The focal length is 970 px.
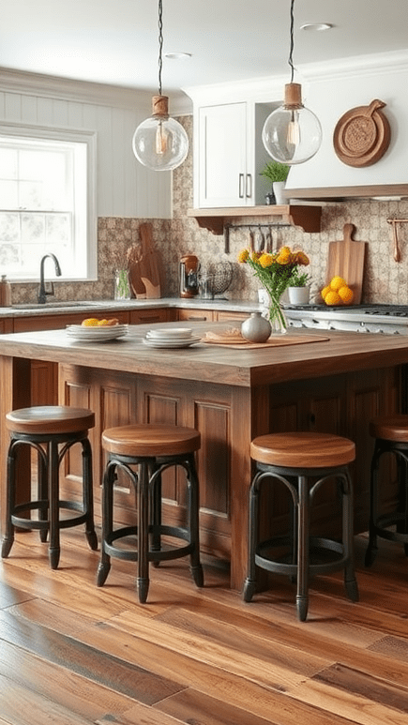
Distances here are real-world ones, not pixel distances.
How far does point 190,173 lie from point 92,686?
5839 mm

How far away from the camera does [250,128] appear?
715 centimetres

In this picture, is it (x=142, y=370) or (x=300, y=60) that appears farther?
(x=300, y=60)

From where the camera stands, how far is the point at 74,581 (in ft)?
12.3

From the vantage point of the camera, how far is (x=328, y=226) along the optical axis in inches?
279

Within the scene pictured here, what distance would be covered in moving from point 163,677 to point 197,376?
105 cm

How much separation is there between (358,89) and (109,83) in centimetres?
209

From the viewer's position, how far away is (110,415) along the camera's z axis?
4.30 m

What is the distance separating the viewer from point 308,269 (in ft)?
23.8

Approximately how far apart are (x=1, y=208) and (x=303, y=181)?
2246mm

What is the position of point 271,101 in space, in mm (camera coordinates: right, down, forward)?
(498, -1923, 7076)

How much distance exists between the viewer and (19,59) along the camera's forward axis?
6457 mm

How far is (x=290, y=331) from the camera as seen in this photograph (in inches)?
184

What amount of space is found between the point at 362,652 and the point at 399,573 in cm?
82

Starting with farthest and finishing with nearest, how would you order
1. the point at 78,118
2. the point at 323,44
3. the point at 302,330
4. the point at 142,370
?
the point at 78,118 > the point at 323,44 > the point at 302,330 > the point at 142,370

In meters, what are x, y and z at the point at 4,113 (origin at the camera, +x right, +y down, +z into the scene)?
(-1.45, -1.80, 6.98)

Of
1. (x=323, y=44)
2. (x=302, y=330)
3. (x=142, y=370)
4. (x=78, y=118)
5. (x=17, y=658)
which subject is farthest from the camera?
(x=78, y=118)

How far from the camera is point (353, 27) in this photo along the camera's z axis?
17.8 feet

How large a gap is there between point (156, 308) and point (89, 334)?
127 inches

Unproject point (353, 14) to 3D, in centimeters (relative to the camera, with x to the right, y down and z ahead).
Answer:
(80, -187, 513)

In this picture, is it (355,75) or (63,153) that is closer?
(355,75)

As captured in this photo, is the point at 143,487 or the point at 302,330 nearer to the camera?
the point at 143,487

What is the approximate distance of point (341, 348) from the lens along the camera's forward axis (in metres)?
3.84
